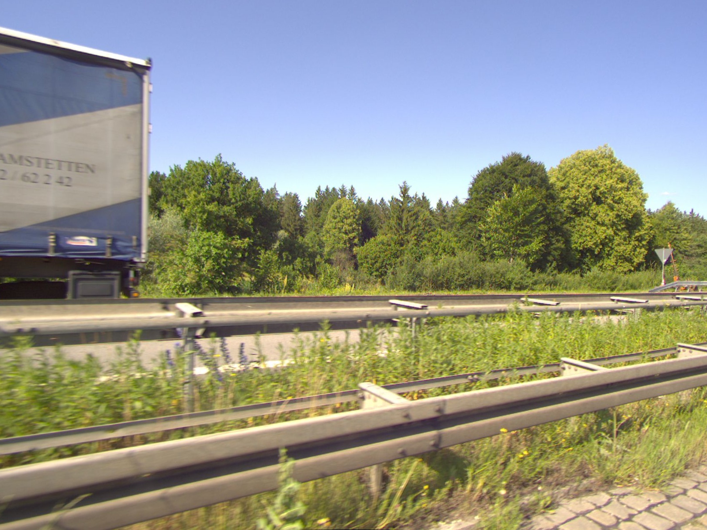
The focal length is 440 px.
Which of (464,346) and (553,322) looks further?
(553,322)

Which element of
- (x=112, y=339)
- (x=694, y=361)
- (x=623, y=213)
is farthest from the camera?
(x=623, y=213)

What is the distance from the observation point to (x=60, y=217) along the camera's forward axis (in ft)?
20.2

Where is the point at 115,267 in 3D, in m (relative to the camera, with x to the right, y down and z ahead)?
(-3.81, 0.04, 6.99)

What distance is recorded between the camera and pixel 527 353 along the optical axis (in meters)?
4.01

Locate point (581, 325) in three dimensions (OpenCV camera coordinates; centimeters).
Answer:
(228, 58, 434)

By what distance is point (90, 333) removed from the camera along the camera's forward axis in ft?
9.90

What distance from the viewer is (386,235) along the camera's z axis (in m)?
65.0

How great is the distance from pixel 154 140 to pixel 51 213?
1781mm

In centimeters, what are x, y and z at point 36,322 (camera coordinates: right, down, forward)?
(-184, 32, 253)

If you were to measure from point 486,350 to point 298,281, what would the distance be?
50.4 ft

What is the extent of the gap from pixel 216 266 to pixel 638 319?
21.1 ft

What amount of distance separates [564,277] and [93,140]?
1157 inches

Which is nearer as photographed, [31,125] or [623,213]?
[31,125]

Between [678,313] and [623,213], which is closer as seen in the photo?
[678,313]

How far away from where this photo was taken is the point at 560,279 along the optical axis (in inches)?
1101

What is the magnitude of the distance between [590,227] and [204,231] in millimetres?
72864

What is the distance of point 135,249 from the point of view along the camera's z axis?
665cm

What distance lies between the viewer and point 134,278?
799 centimetres

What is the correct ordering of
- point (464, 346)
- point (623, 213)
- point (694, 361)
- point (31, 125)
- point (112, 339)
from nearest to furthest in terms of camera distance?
point (112, 339)
point (464, 346)
point (694, 361)
point (31, 125)
point (623, 213)

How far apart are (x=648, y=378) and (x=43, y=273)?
733cm

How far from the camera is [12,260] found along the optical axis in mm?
6368

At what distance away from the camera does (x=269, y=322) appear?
3712 mm
